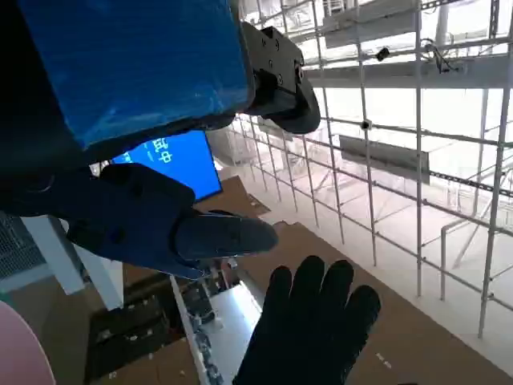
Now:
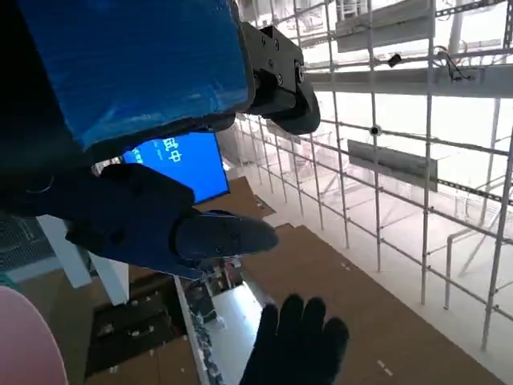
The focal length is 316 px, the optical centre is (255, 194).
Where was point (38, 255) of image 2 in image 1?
[27, 263]
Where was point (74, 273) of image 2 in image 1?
[67, 280]
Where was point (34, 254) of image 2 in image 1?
[25, 262]
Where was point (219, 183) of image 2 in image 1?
[211, 182]
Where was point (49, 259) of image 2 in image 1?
[39, 266]
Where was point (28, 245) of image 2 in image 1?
[17, 252]
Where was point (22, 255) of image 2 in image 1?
[12, 263]
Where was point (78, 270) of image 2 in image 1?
[71, 276]
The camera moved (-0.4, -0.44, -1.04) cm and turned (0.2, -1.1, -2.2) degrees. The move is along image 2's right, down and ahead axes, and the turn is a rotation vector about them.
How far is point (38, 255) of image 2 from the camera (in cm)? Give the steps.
In image 1: (27, 263)
Lens distortion: small
Without the rotation = (27, 263) rotated by (-0.2, 1.1, 2.2) degrees = (33, 255)
Disparity in x = 33 − 38 = -5 px, too small to triangulate
Depth ≈ 111.1 cm
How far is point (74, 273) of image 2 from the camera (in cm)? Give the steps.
In image 1: (67, 280)
Lens distortion: small
Without the rotation = (67, 280) rotated by (-0.2, 1.1, 2.2) degrees = (72, 273)
Disparity in x = 72 − 74 = -2 px, too small to triangulate
Depth ≈ 100.6 cm
